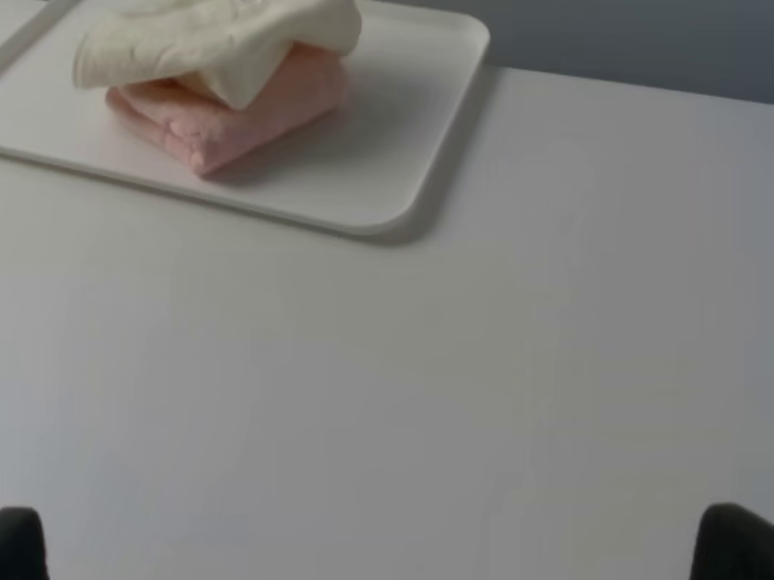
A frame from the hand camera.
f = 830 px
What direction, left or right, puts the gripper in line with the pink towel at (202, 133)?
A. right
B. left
B.
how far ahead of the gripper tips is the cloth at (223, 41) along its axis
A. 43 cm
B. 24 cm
A.
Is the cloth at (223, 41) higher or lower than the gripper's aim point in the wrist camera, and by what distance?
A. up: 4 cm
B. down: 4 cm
A.
